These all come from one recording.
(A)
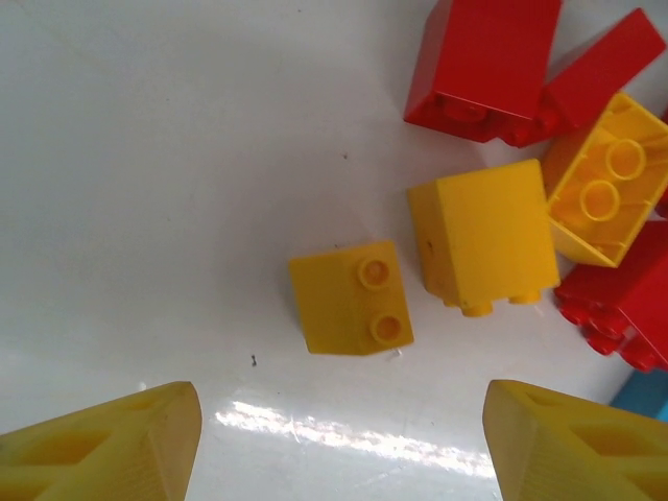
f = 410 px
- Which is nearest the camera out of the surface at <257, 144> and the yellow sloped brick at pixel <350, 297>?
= yellow sloped brick at pixel <350, 297>
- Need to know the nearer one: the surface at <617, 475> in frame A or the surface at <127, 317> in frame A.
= surface at <617, 475> in frame A
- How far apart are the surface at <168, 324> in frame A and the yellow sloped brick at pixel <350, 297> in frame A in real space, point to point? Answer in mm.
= 67
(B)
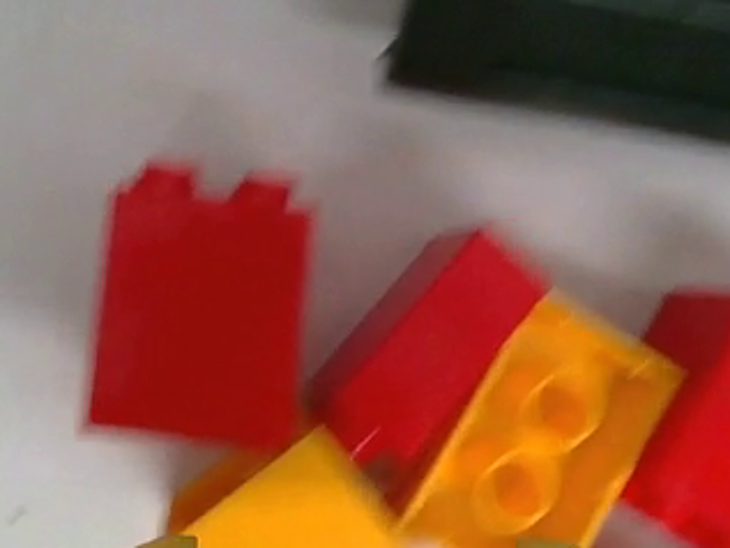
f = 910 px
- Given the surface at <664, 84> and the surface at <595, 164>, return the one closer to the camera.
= surface at <664, 84>
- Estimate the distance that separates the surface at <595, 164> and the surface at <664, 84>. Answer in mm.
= 35
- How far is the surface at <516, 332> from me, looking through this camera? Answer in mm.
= 154
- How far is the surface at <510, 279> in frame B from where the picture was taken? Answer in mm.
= 150
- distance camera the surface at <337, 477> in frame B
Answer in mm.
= 143
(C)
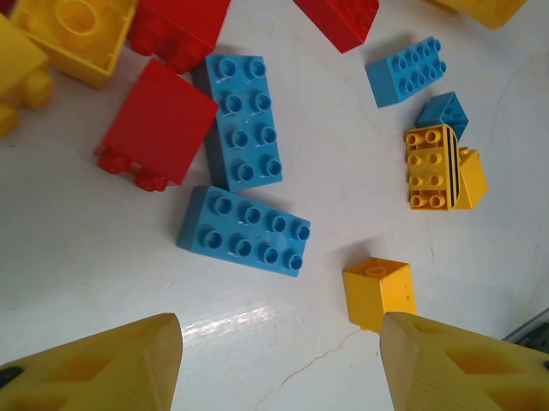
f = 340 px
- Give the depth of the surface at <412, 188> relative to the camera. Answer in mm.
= 266
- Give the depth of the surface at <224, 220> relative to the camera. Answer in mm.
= 157
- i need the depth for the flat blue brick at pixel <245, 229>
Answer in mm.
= 163
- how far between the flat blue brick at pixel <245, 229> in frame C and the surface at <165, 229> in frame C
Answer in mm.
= 38
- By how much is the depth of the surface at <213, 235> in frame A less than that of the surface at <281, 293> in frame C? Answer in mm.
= 59
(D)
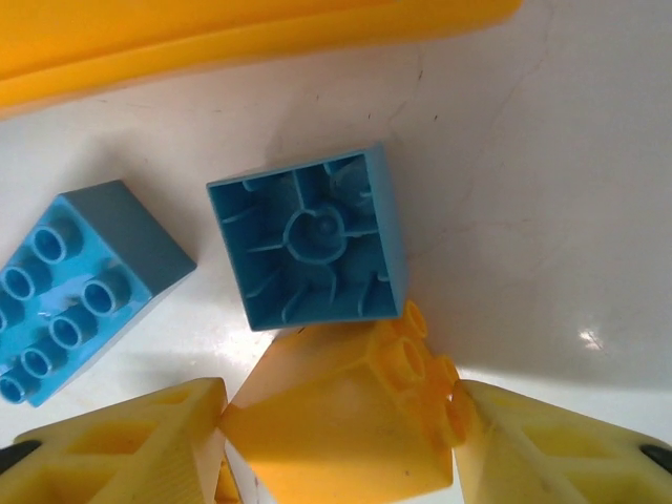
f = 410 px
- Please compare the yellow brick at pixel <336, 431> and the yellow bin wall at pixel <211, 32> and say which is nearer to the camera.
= yellow bin wall
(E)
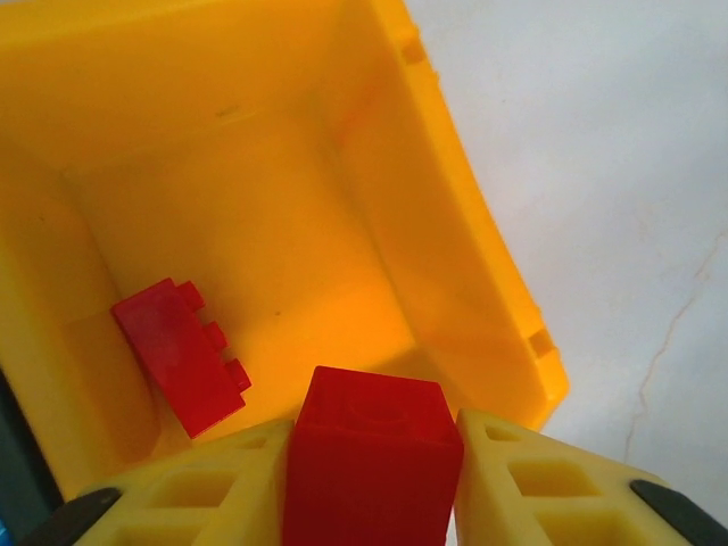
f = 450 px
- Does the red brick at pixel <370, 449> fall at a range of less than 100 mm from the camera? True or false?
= true
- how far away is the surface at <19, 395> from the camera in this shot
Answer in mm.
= 89
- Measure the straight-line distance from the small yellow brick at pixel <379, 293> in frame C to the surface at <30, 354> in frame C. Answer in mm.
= 176
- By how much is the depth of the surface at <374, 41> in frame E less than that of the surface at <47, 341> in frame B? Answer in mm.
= 42
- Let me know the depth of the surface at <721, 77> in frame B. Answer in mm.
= 148
